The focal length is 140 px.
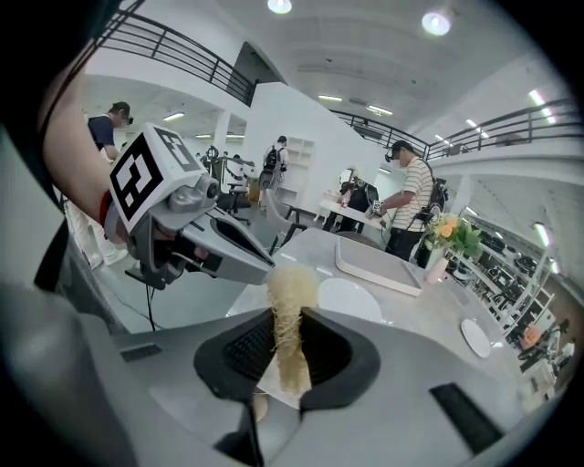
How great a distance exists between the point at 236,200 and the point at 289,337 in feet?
6.367

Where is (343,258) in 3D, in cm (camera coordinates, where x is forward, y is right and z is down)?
(44.2, 17.3, 7.5)

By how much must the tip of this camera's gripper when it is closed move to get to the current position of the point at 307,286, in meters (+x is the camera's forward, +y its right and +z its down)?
(0.018, 0.021, -0.005)

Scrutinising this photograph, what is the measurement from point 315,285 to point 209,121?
17.855 feet

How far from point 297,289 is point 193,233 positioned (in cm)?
9.8

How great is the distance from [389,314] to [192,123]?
19.041 ft

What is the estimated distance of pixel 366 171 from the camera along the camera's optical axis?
2.915 meters

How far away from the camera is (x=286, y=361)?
77 mm

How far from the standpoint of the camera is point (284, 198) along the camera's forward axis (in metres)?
3.520

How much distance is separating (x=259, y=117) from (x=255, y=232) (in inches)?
136.77

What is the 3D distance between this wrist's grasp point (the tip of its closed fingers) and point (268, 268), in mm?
42

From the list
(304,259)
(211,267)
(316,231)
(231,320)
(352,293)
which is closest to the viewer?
(231,320)

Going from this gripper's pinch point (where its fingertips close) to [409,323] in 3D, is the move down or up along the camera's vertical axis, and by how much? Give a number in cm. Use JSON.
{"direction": "down", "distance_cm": 15.7}

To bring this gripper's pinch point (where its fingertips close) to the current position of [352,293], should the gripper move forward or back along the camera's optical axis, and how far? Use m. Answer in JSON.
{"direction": "forward", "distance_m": 0.195}

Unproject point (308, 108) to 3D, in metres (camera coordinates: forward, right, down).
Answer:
(2.739, 0.428, -3.219)

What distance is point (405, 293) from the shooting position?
0.338m

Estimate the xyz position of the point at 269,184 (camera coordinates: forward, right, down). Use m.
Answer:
(3.181, -0.538, -1.242)

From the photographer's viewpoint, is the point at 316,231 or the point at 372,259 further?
the point at 316,231

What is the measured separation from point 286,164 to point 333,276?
3.406 metres

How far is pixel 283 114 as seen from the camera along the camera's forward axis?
2946 mm

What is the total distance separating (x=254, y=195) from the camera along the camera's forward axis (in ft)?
11.634

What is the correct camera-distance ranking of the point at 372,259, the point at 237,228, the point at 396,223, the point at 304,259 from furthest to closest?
the point at 396,223 → the point at 372,259 → the point at 304,259 → the point at 237,228

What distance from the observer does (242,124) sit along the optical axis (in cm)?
353.2

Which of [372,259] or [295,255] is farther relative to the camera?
[372,259]

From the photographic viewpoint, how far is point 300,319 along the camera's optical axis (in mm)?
98

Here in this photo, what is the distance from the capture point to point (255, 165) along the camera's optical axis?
11.500 feet

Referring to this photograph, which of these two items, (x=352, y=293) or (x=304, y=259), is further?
(x=304, y=259)
